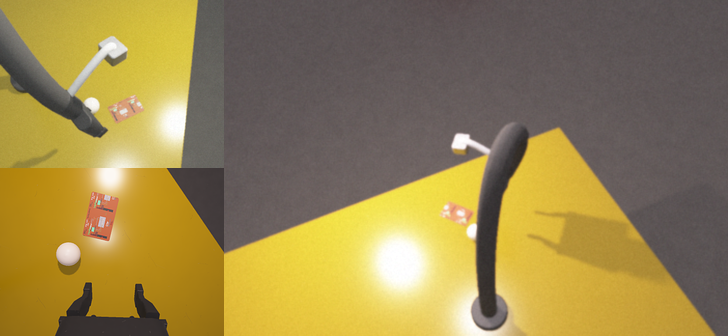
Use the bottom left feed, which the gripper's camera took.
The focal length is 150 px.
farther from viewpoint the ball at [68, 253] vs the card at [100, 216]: the card
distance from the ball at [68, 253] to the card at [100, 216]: 9.7 centimetres
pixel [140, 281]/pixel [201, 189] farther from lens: pixel [201, 189]
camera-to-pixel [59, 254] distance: 24.8 centimetres
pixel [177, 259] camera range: 30.1 centimetres
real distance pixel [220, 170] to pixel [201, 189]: 17.9 centimetres
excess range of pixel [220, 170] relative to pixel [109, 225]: 69.1 centimetres
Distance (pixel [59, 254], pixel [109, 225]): 10.8 centimetres
